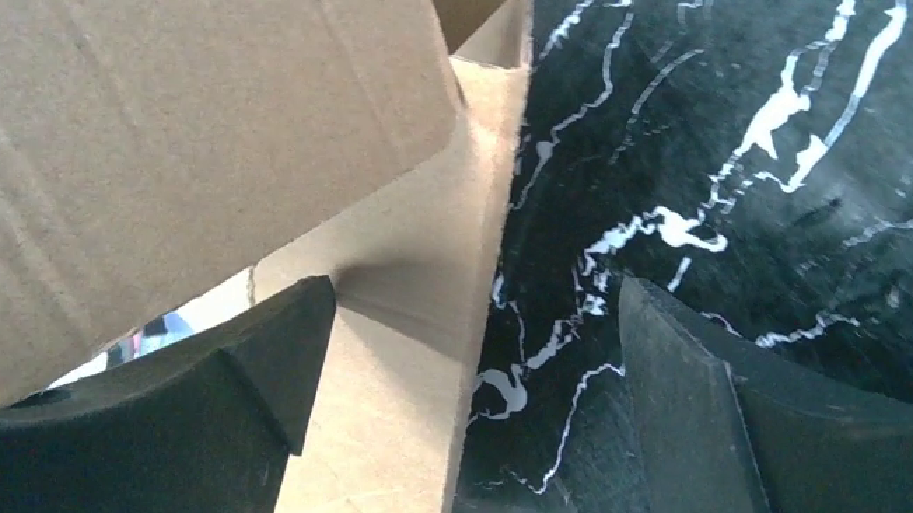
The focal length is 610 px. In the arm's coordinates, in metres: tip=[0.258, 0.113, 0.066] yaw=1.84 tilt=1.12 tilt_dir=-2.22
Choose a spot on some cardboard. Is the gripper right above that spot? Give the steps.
Cardboard: at (186, 100)
Where the gripper would land: (471, 291)
Offset right in the picture ≈ 0.025 m (measured parallel to the ground, though from here the point appears left of the landing spot)
Offset up in the picture ≈ 0.040 m
Picture right, in the arm's axes = (cos(yaw), sin(yaw)) = (cos(1.84), sin(1.84)) = (-0.266, 0.964)
Picture up, in the arm's axes = (-sin(yaw), cos(yaw)) = (-0.964, -0.266)
Move = offset right × picture right + offset up × picture up = 0.025 × (-0.266, 0.964) + 0.040 × (-0.964, -0.266) = (-0.045, 0.013) m
Target = tip + move = (0.258, 0.113) + (-0.045, 0.013) = (0.213, 0.126) m
Length of the move = √((-0.045)² + 0.013²) = 0.047 m
Lined up (within 0.02 m)? 0.047 ≥ 0.02, so no
